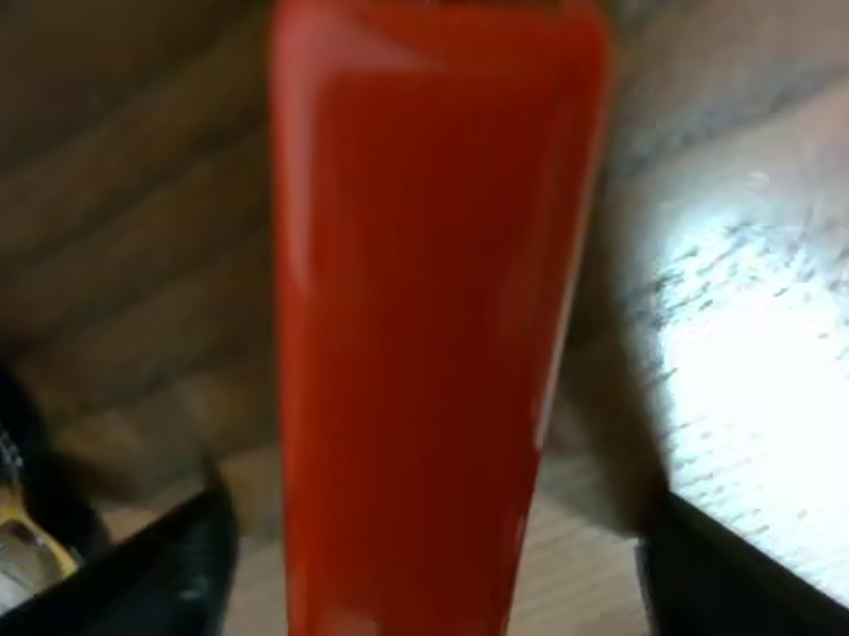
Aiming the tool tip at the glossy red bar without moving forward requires 0 cm right and 7 cm up.
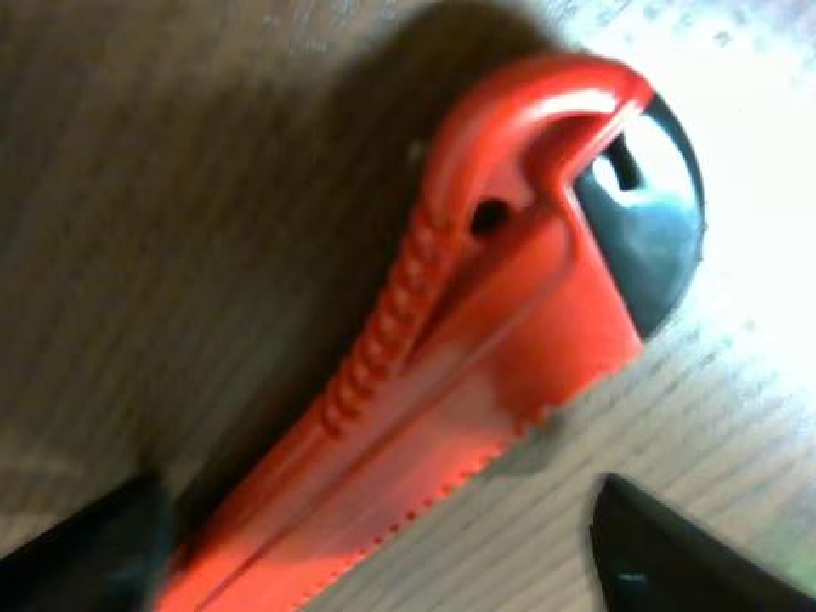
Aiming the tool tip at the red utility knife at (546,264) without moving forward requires 2 cm right and 5 cm up.
